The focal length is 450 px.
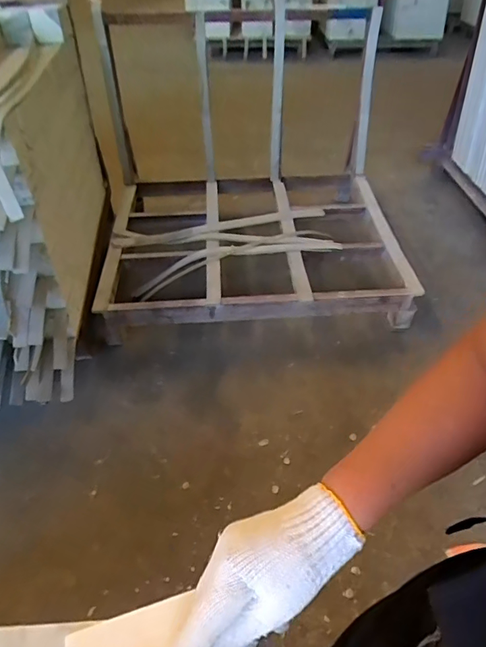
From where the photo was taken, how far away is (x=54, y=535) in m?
1.191

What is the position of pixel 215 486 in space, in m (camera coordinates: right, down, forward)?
(-0.081, 0.478, 1.302)

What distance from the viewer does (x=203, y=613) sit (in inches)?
12.01

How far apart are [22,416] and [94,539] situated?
465mm

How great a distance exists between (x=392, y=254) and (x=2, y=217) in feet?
4.586

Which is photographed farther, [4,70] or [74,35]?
[74,35]

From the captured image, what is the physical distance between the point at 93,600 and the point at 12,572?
0.239m

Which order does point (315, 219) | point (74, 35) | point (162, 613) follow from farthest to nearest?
point (315, 219) → point (74, 35) → point (162, 613)

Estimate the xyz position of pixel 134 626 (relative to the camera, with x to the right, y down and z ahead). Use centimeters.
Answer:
(-8.3, 23.0, 33.7)

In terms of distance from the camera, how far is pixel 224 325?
1681 mm

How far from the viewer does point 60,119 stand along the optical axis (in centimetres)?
153.8

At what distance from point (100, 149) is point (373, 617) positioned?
7.139 ft

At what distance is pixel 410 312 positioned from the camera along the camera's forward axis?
1772mm

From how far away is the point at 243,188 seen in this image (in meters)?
2.405

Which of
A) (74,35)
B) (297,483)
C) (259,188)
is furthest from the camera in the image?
(259,188)

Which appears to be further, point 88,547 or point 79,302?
point 79,302

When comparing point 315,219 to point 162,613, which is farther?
point 315,219

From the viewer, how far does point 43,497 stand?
1.278m

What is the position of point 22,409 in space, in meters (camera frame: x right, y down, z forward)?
(-0.680, 0.266, 1.384)

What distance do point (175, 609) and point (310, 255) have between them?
1678mm

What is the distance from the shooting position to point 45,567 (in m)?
1.136

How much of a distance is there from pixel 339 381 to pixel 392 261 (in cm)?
67.3

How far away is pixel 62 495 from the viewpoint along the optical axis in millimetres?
1263
